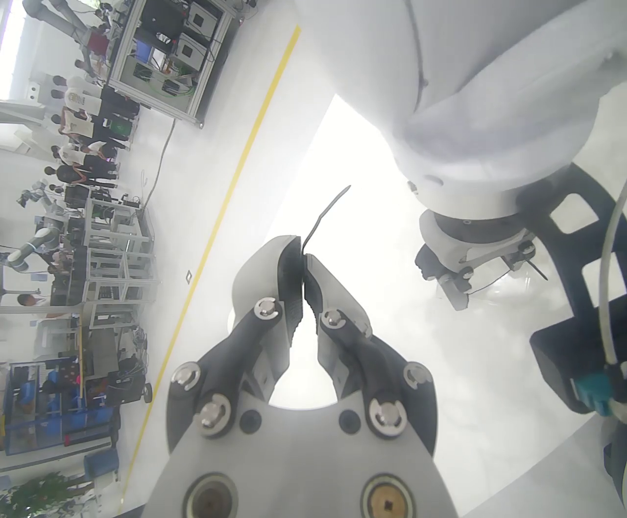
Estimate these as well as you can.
Seen from the camera, the point at (228, 304) lies at a depth of 196 cm.
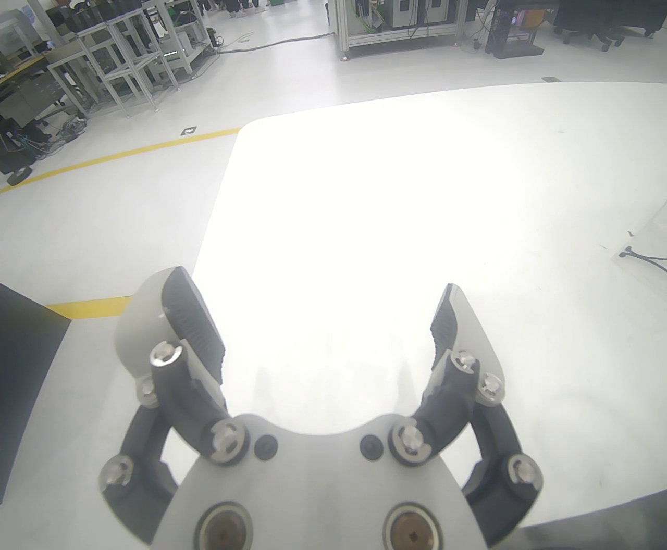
Seen from the camera, the point at (84, 222) lies at a depth of 162 cm.
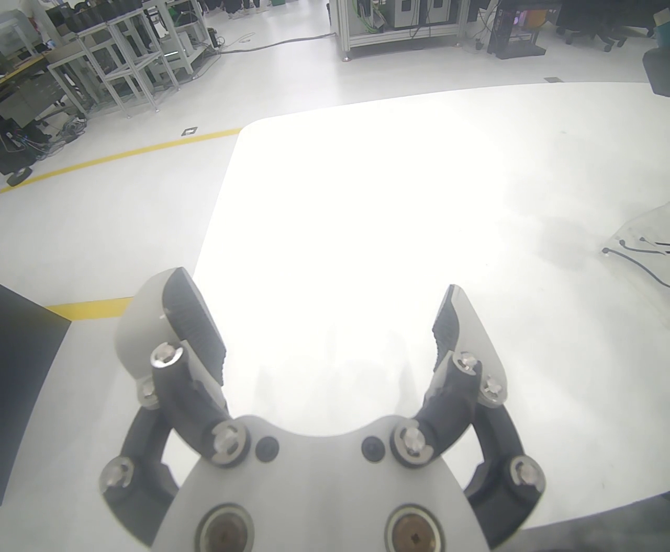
Seen from the camera, the point at (238, 157) lies at a depth of 42 cm.
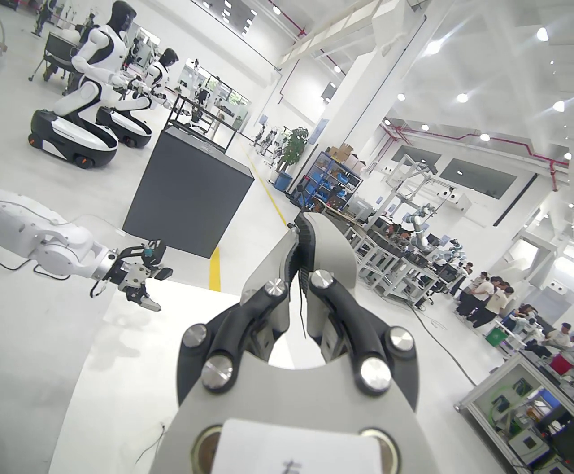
Seen from the camera, the point at (449, 430) lies at a depth of 191 cm.
